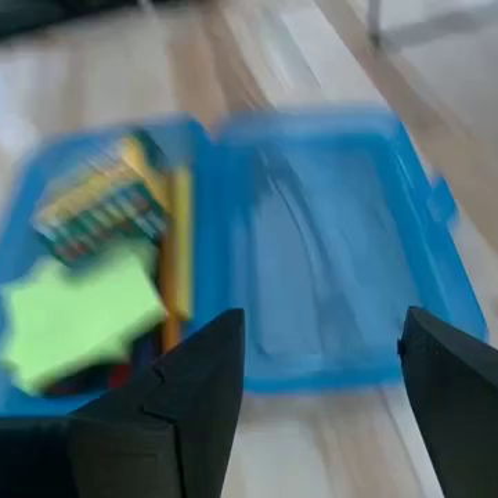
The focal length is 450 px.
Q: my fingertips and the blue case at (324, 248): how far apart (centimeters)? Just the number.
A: 18.9
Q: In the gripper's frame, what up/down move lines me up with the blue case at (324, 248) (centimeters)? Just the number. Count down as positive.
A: 4.6
